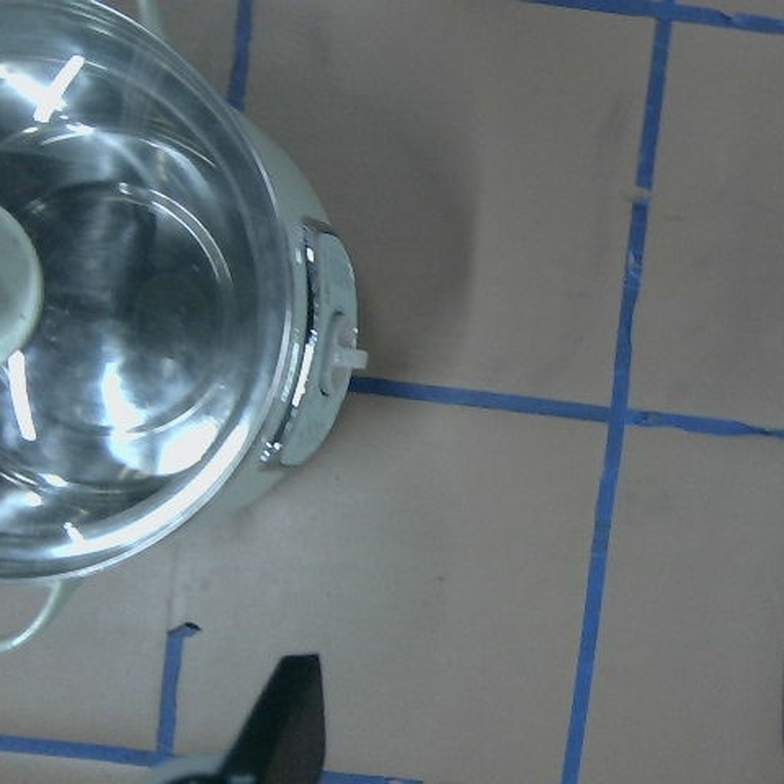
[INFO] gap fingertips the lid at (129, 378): 32.1 centimeters
